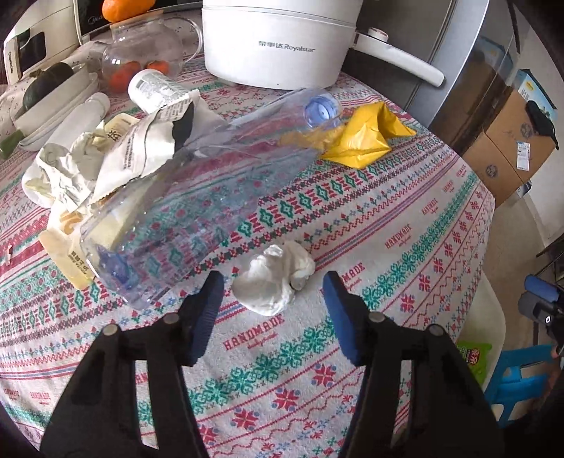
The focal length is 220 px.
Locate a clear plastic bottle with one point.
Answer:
(211,197)

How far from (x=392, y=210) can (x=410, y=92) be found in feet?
1.24

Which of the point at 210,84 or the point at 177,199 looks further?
the point at 210,84

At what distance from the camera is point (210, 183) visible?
16.9cm

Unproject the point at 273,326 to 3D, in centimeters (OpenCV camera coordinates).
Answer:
(0.1, 6.4, 12.2)

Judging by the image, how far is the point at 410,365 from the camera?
0.11m

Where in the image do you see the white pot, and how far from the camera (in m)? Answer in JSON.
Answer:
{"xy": [278, 42], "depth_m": 0.179}

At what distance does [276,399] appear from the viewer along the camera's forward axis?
9.7 cm

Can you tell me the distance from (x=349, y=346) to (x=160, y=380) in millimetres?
67

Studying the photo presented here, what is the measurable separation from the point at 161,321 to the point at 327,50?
0.30 m

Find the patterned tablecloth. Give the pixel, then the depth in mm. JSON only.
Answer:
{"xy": [405, 225], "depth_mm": 173}

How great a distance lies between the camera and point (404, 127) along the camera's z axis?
172 mm

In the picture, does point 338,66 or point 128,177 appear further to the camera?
point 338,66

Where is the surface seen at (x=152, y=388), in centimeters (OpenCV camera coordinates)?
(-3.4, 4.8, 4.1)

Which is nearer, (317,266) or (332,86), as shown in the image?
(317,266)

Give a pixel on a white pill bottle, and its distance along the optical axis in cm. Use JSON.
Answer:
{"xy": [154, 86], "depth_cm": 16.5}

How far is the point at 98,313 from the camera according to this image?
0.338 ft

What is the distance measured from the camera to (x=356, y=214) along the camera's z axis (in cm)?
17.2

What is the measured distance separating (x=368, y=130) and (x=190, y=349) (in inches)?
7.04

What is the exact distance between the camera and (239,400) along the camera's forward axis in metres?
0.09

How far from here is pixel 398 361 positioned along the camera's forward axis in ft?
0.16
